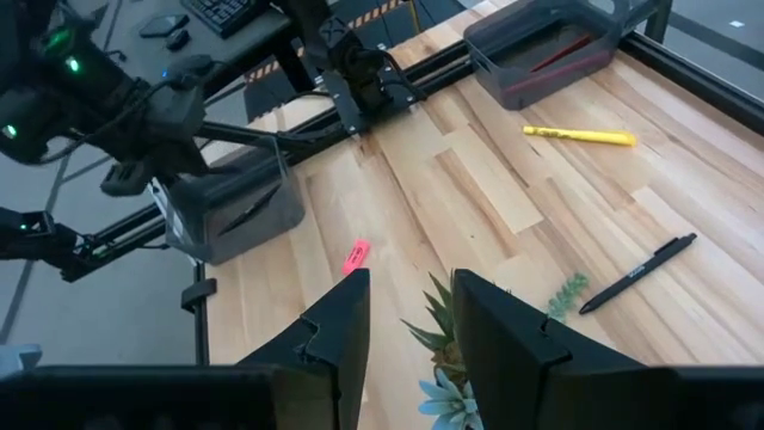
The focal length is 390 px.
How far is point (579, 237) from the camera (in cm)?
44.3
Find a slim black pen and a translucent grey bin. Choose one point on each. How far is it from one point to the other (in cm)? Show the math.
Slim black pen: pixel (672, 249), depth ≈ 39.9 cm
Translucent grey bin: pixel (199, 214), depth ≈ 65.0 cm
Offset across the image ≈ 60.7 cm
Depth offset = 65.0 - 39.9 = 25.1 cm
Total distance = √(offset across the image² + depth offset²) = √(60.7² + 25.1²) = 65.7 cm
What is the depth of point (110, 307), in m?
1.83
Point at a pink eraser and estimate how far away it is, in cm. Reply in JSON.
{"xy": [359, 252], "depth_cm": 52.8}
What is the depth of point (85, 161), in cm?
288.6
